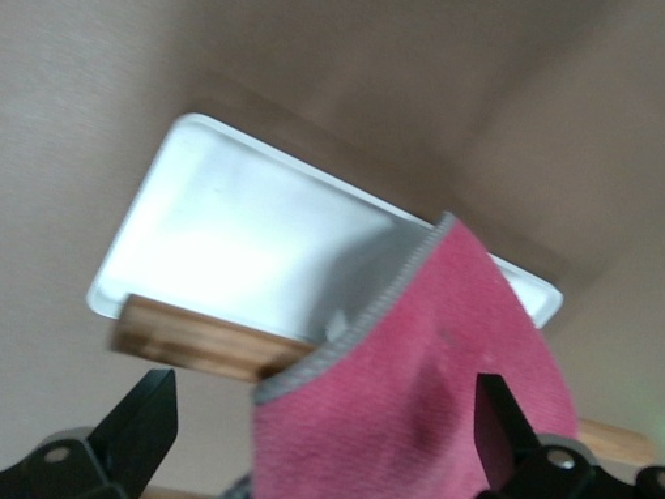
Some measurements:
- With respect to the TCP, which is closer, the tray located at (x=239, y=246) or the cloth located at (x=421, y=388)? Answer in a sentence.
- Out of the tray located at (x=239, y=246) and the cloth located at (x=421, y=388), the TCP is closer to the cloth.
